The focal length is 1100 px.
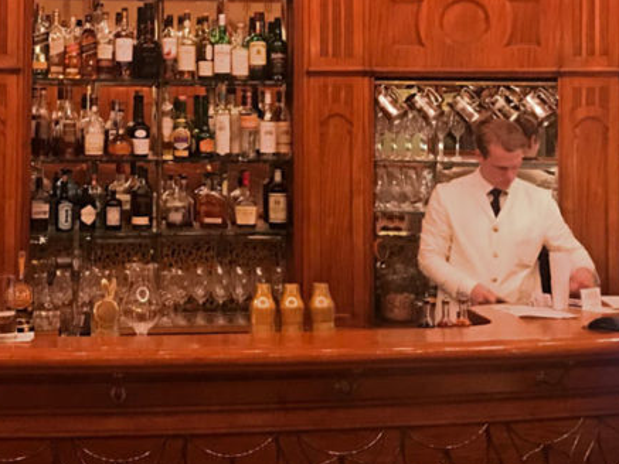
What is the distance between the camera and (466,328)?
4.03 metres

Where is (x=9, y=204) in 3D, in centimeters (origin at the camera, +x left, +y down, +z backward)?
(141, -13, -508)

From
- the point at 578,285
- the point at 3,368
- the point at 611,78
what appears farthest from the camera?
the point at 611,78

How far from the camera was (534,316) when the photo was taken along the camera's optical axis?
434 cm

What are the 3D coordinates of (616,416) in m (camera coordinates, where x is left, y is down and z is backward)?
(-1.02, 0.62, -3.94)

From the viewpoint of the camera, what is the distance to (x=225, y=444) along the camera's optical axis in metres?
3.57

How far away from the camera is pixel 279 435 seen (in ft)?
11.9

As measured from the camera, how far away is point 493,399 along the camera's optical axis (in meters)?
3.78

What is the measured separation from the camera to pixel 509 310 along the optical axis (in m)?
4.45

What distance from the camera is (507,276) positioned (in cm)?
531

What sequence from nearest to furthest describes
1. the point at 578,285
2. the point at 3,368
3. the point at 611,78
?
1. the point at 3,368
2. the point at 578,285
3. the point at 611,78

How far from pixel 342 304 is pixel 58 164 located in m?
1.56

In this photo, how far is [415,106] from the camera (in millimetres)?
5686

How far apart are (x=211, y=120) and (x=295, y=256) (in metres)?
0.80

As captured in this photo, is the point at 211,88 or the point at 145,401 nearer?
the point at 145,401

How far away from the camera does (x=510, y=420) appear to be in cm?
382

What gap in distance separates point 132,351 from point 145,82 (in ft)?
7.44

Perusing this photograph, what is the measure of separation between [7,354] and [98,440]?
1.33ft

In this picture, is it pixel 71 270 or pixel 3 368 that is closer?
pixel 3 368

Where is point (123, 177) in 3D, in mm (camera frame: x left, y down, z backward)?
(929, -271, -5462)

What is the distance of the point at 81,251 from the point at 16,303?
155cm

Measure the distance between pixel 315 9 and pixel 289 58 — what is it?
298 millimetres
